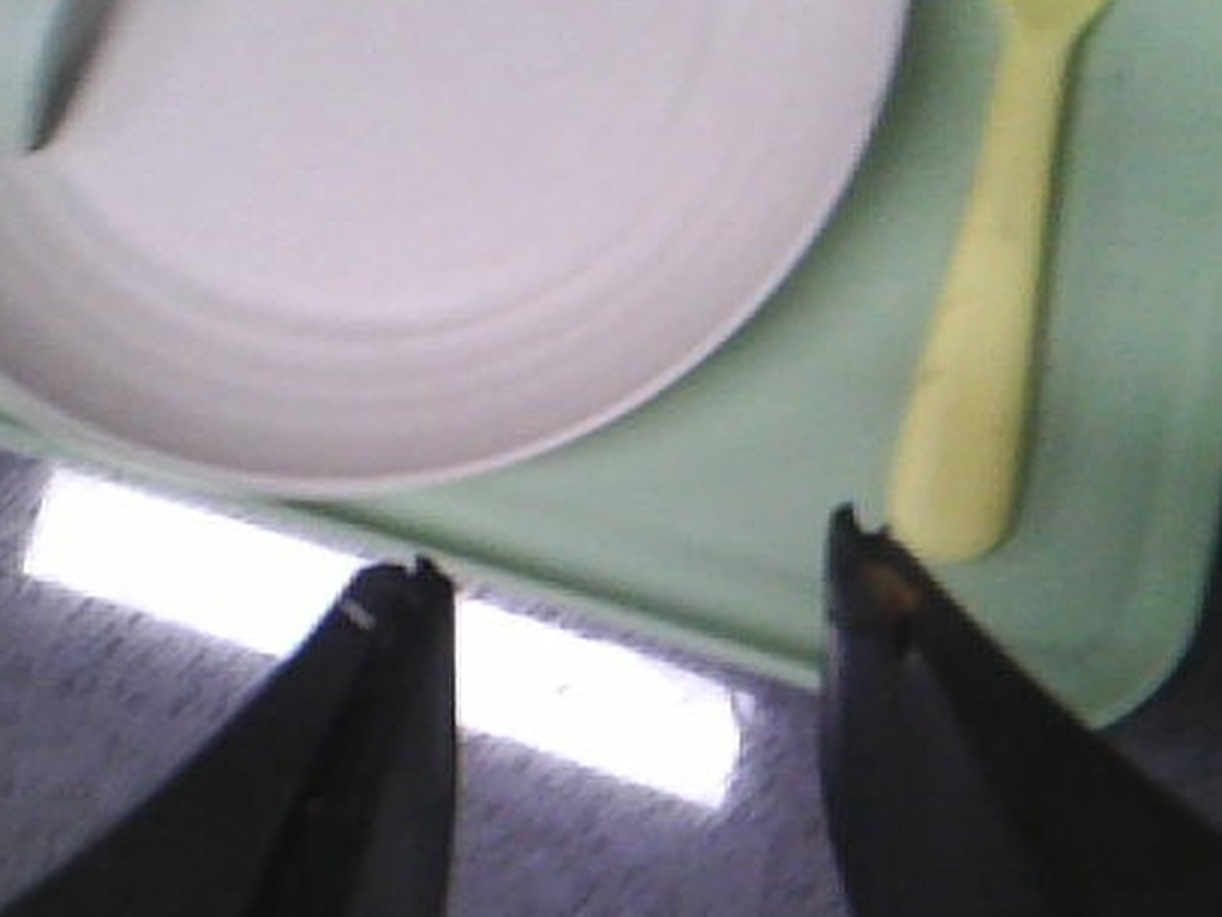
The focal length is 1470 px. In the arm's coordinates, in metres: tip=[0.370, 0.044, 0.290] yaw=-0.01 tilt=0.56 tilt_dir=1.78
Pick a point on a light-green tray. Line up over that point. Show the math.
Light-green tray: pixel (675, 519)
Where the gripper would land: (761, 586)
Gap right in the picture ≈ -0.016 m
Gap up in the picture ≈ 0.013 m
Picture right, in the arm's axes = (cos(yaw), sin(yaw)) = (cos(-0.01), sin(-0.01)) = (1.000, -0.010)
Picture up, in the arm's axes = (-sin(yaw), cos(yaw)) = (0.010, 1.000)
Move = gap right * picture right + gap up * picture up = -0.016 * (1.000, -0.010) + 0.013 * (0.010, 1.000) = (-0.016, 0.013) m
Target = tip + move = (0.370, 0.044) + (-0.016, 0.013) = (0.354, 0.057) m
Length of the move = sqrt((-0.016)^2 + 0.013^2) = 0.021 m
Lined up to begin with (within 0.02 m)? 0.021 >= 0.02, so no
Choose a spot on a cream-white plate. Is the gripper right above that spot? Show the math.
Cream-white plate: pixel (486, 82)
Where the gripper would land: (761, 586)
Gap right in the picture ≈ -0.052 m
Gap up in the picture ≈ 0.103 m
Picture right, in the arm's axes = (cos(yaw), sin(yaw)) = (cos(-0.01), sin(-0.01)) = (1.000, -0.010)
Picture up, in the arm's axes = (-sin(yaw), cos(yaw)) = (0.010, 1.000)
Move = gap right * picture right + gap up * picture up = -0.052 * (1.000, -0.010) + 0.103 * (0.010, 1.000) = (-0.051, 0.104) m
Target = tip + move = (0.370, 0.044) + (-0.051, 0.104) = (0.319, 0.148) m
Length of the move = sqrt((-0.051)^2 + 0.104^2) = 0.116 m
Lined up (within 0.02 m)? 0.116 >= 0.02, so no
